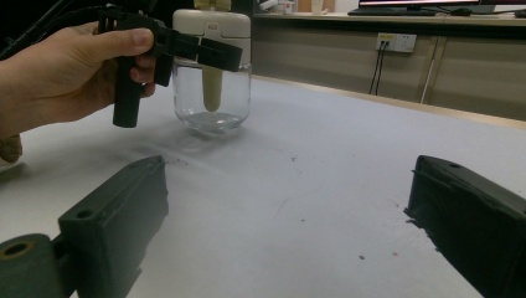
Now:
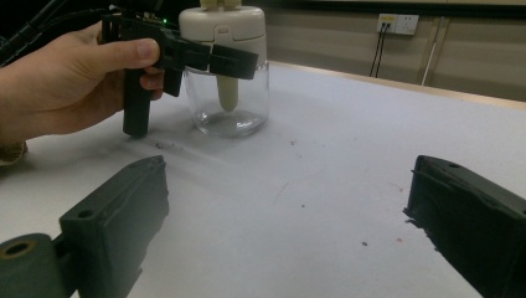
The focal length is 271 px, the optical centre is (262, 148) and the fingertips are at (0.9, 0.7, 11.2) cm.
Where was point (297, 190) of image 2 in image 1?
[297, 205]
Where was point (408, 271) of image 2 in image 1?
[403, 284]
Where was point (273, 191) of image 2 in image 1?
[274, 206]
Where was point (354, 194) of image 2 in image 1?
[352, 209]
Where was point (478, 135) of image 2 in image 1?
[474, 154]
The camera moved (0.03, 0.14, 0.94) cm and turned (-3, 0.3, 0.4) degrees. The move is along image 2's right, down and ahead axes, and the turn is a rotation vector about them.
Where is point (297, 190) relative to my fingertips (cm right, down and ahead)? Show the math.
Same point in image 1: (297, 205)
Lens distortion: small
With the camera's turn undone = (297, 205) rotated by (3, -0.3, -0.4) degrees = (296, 190)
Parallax in x = 296 - 297 = -1 px, too small to triangulate
Depth by eye ≈ 20.3 cm
Right of the camera = (x - centre x) × depth / focal length = (297 - 262) × 20.3 / 271 = 2.6 cm
Down from the camera = (y - centre y) × depth / focal length = (190 - 148) × 20.3 / 271 = 3.1 cm
Offset = (right, down, depth) - fingertips = (2.6, 3.1, 20.3) - (0.9, 0.7, 11.2) = (1.7, 2.4, 9.1) cm
Between the fingers? no
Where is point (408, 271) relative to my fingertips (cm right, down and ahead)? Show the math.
Same point in image 1: (403, 284)
Lens distortion: small
With the camera's turn undone = (403, 284) rotated by (3, -0.3, -0.4) degrees = (399, 265)
Parallax in x = 399 - 408 = -9 px, too small to triangulate
Depth by eye ≈ 14.5 cm
Right of the camera = (x - centre x) × depth / focal length = (408 - 262) × 14.5 / 271 = 7.8 cm
Down from the camera = (y - centre y) × depth / focal length = (271 - 148) × 14.5 / 271 = 6.6 cm
Offset = (right, down, depth) - fingertips = (7.8, 6.6, 14.5) - (0.9, 0.7, 11.2) = (6.9, 5.9, 3.3) cm
Between the fingers? no
